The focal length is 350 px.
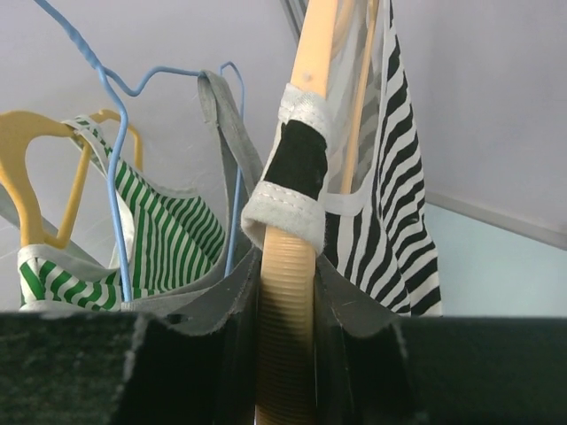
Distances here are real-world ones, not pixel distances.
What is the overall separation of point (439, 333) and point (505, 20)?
455mm

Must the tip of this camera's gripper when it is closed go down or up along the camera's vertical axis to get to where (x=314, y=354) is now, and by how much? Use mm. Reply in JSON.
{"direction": "down", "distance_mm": 26}

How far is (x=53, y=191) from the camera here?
426 millimetres

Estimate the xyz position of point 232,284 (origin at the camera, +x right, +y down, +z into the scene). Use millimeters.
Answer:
(-16, 20, 100)

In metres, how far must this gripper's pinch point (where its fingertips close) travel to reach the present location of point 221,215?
0.465

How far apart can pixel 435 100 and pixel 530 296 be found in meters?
0.306

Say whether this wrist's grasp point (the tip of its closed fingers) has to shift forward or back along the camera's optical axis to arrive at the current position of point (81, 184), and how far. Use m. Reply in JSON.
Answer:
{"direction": "forward", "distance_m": 0.125}

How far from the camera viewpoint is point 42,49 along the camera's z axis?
0.372 metres

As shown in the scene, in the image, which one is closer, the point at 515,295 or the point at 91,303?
the point at 91,303

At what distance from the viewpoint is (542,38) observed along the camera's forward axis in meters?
0.356

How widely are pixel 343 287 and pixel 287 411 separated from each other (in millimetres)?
39

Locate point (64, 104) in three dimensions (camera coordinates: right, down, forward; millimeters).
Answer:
(-261, -129, 400)

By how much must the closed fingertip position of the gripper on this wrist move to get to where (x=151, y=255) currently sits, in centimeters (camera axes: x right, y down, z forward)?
(-12.1, 2.0, 16.2)

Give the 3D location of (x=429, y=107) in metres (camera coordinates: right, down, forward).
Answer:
(0.215, -0.162, 0.521)

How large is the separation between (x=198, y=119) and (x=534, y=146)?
0.465 metres

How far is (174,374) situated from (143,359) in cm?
1.0

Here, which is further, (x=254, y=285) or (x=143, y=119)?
(x=143, y=119)

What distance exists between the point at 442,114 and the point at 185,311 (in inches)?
20.90

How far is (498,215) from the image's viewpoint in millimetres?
574

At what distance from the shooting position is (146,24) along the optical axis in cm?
43.1

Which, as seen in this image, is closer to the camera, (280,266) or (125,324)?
(125,324)

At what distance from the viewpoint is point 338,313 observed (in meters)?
0.079

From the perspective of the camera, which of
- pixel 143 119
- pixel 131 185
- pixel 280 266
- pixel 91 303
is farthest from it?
pixel 143 119

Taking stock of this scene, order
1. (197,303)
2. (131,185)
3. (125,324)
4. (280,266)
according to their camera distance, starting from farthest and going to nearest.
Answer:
(131,185)
(280,266)
(197,303)
(125,324)

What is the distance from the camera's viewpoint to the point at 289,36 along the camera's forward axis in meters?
0.572

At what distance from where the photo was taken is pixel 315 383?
0.105 meters

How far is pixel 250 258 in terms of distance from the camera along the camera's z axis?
0.419 ft
